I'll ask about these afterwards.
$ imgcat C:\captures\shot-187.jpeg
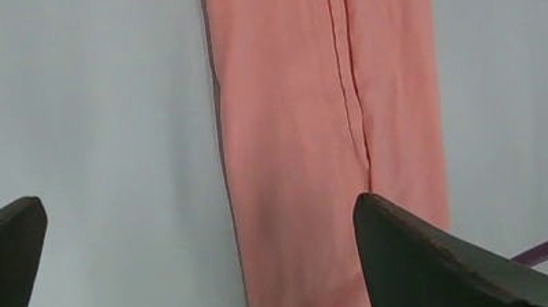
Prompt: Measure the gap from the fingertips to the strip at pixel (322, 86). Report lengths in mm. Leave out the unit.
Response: 280

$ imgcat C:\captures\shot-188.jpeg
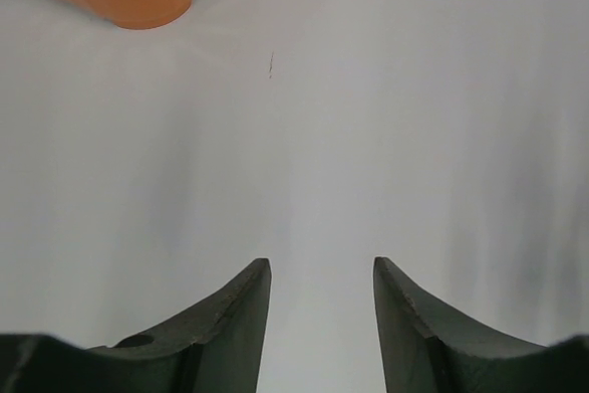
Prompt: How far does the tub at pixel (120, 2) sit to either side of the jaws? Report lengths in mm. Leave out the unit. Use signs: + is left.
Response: 149

